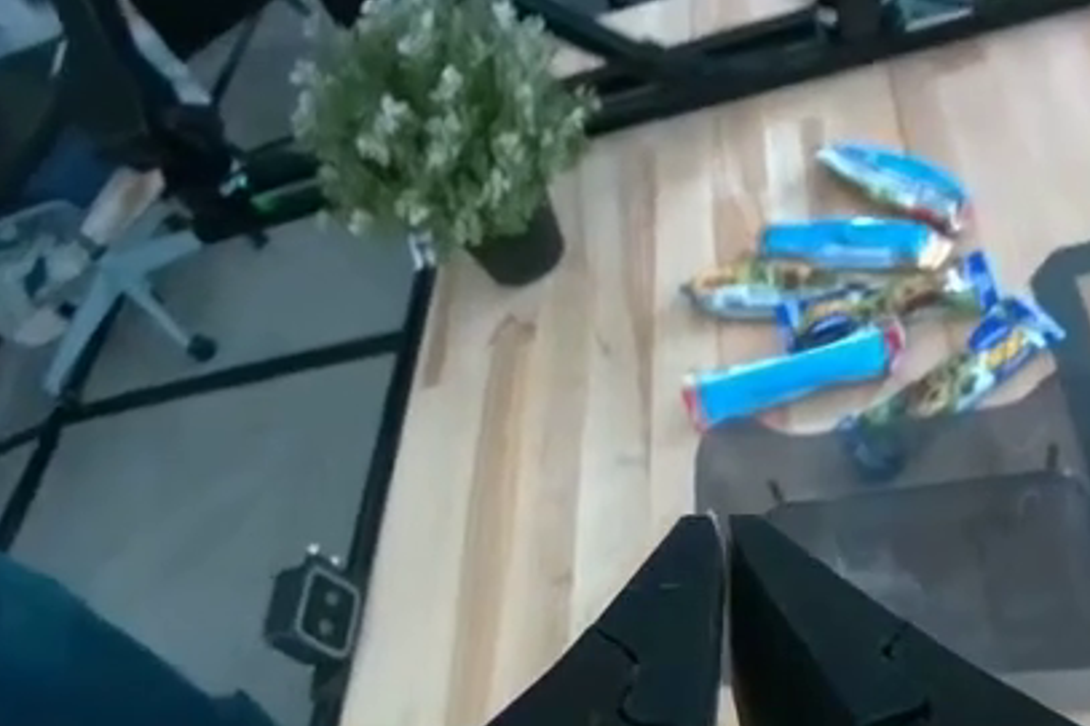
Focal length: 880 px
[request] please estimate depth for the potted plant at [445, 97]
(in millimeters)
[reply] 499 mm.
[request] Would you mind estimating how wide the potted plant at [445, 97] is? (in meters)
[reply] 0.182 m.
